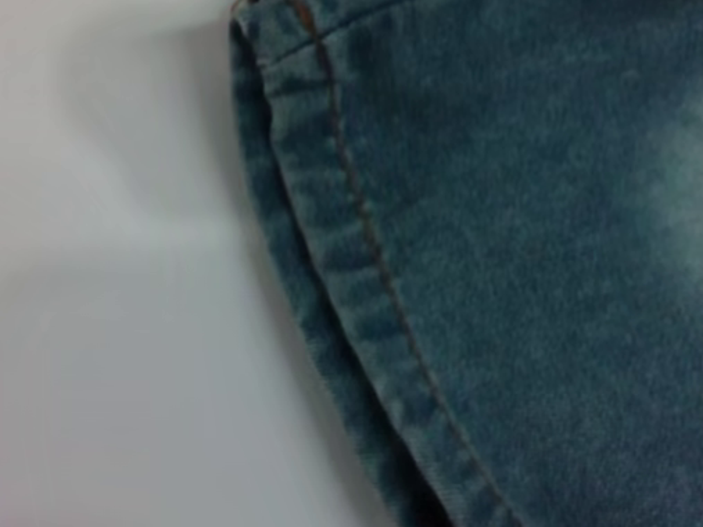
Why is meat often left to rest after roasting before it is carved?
Resting lets the juices settle back through the meat, so less runs out when it is cut.
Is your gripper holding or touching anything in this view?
No gripper fingers are visible in this view, so I can't tell whether it is holding or touching anything.
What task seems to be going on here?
Possibly handling or folding a garment.
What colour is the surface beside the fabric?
The surface beside the fabric is white.
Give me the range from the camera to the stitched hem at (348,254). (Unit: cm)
21.2 centimeters
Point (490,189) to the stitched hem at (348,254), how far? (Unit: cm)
4.1 centimeters
